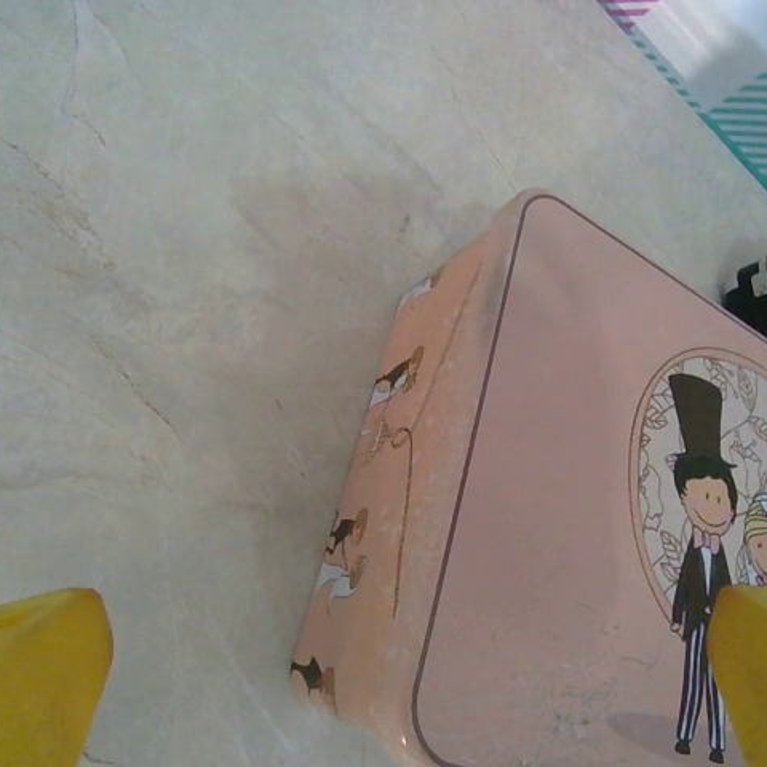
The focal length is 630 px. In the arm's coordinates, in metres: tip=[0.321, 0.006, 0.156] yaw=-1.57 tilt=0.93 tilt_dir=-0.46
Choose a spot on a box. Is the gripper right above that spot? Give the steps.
Box: pixel (620, 528)
Where the gripper would land: (189, 615)
Offset right in the picture: about 0.104 m
Offset up in the picture: about 0.025 m
Picture right, in the arm's axes = (cos(yaw), sin(yaw)) = (cos(-1.57), sin(-1.57)) = (0.001, -1.000)
Picture up, in the arm's axes = (-sin(yaw), cos(yaw)) = (1.000, 0.001)
Move = offset right * picture right + offset up * picture up = 0.104 * (0.001, -1.000) + 0.025 * (1.000, 0.001) = (0.025, -0.104) m
New position = tip + move = (0.321, 0.006) + (0.025, -0.104) = (0.346, -0.098) m
Length of the move = sqrt(0.025^2 + (-0.104)^2) = 0.107 m
Lined up (within 0.02 m)? 0.107 >= 0.02, so no
